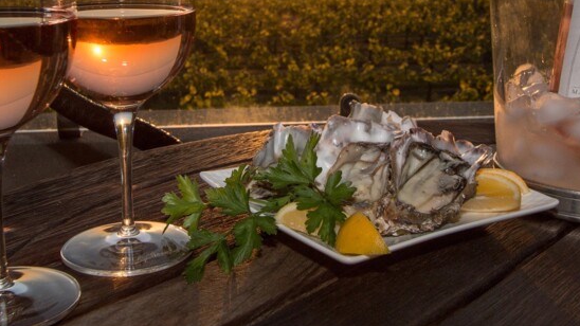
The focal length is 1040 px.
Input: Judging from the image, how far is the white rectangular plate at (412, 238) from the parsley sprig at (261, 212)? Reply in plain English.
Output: The segment joining the white rectangular plate at (412, 238) and the parsley sprig at (261, 212) has a length of 8.6 cm.
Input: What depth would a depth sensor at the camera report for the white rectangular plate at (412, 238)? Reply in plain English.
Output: The range from the camera to the white rectangular plate at (412, 238) is 54.4 cm.
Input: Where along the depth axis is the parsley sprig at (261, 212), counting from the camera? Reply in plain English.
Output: The parsley sprig at (261, 212) sits 57.3 cm from the camera.
